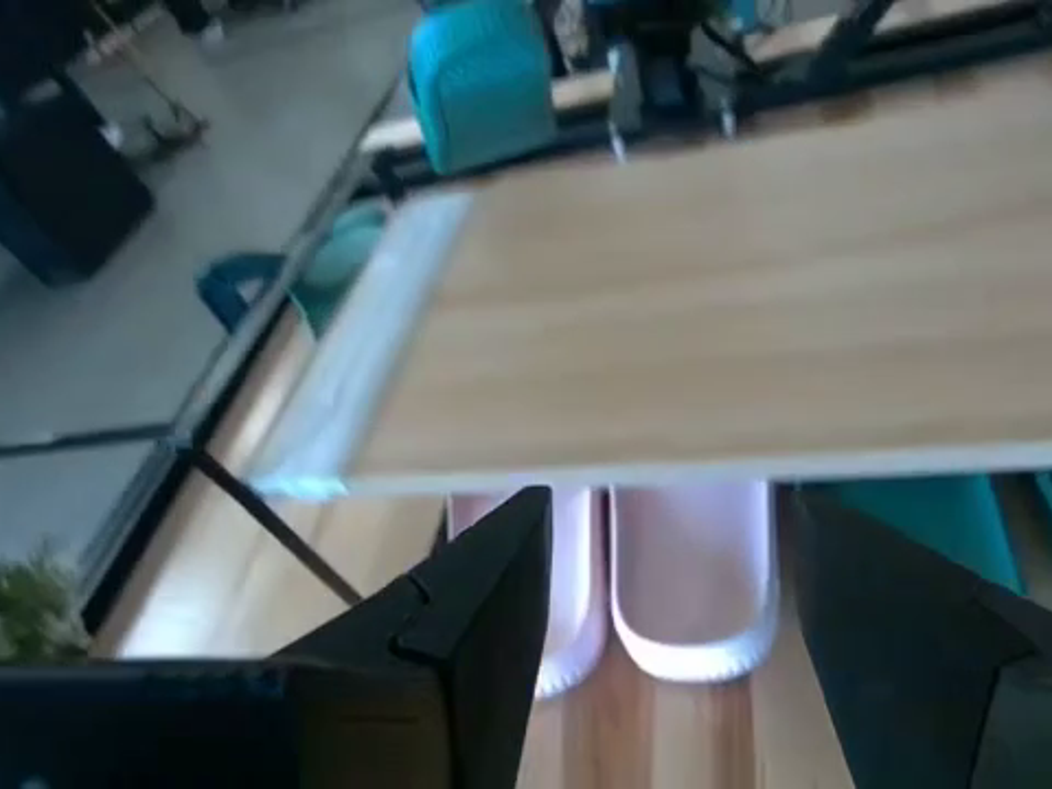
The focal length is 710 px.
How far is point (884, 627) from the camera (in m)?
0.077
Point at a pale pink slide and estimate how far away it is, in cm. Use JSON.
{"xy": [693, 529], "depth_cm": 35.7}
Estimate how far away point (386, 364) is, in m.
0.308
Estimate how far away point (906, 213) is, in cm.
28.7
